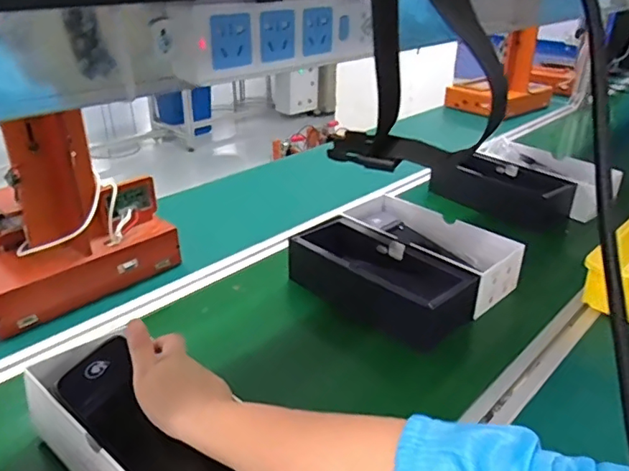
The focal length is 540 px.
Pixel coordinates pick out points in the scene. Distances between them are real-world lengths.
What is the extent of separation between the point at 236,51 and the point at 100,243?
478mm

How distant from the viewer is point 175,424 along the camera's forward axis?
0.424m

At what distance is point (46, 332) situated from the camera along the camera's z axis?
27.40 inches

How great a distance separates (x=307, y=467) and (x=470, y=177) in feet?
2.550

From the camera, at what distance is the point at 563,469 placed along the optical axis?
28.1 centimetres

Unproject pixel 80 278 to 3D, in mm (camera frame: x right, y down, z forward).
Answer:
(-317, 59, 732)

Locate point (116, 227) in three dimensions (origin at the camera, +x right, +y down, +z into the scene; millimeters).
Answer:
(-287, -12, 783)

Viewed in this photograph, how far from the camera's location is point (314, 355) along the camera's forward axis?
30.45 inches

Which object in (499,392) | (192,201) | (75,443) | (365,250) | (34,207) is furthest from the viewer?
(192,201)

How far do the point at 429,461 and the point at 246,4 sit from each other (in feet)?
1.003

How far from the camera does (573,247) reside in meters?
0.938

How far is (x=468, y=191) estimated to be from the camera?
1033mm

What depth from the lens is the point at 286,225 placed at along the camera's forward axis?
133.0 centimetres

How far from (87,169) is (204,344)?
0.958 feet

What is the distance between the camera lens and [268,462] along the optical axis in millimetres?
378

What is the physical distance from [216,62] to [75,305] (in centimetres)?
49.9

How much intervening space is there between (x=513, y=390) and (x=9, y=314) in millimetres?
616

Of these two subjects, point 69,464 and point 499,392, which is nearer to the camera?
point 69,464

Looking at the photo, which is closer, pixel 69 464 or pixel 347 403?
pixel 69 464

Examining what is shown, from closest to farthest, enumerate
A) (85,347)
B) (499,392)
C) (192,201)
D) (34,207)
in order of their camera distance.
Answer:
1. (85,347)
2. (499,392)
3. (34,207)
4. (192,201)

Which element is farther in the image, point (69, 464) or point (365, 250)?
point (365, 250)

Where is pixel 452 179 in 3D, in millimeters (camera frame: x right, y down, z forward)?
(267, -108, 1048)

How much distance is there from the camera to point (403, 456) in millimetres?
320
